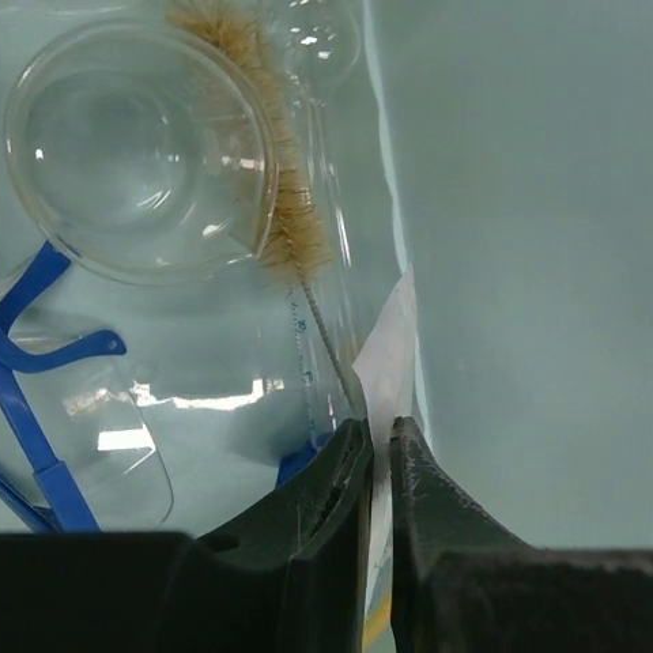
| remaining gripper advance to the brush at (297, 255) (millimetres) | 71 |
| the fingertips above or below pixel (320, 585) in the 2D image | above |
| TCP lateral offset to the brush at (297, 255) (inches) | 1.2 to the left |
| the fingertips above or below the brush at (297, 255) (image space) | below |
